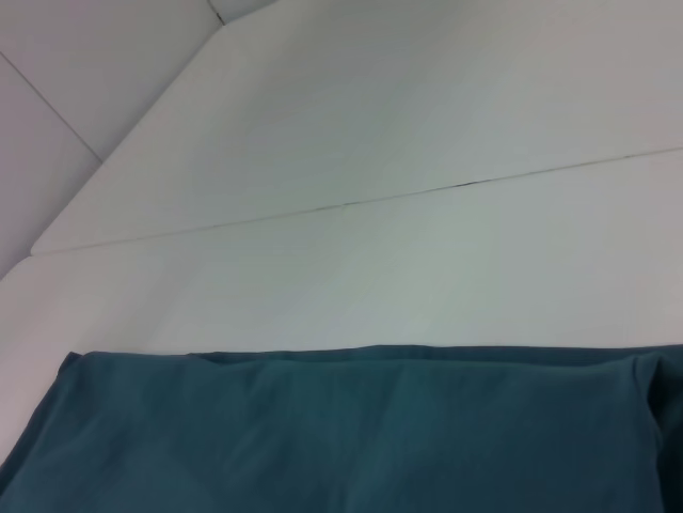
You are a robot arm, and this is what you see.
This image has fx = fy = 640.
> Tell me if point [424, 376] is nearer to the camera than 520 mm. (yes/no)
Yes
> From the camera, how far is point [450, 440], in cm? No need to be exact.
Approximately 33 cm
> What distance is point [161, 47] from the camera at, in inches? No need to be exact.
Approximately 46 in
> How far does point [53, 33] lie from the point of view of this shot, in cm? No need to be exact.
Approximately 100 cm
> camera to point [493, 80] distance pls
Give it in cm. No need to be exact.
Approximately 58 cm
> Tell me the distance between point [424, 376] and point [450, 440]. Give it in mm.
Approximately 49 mm
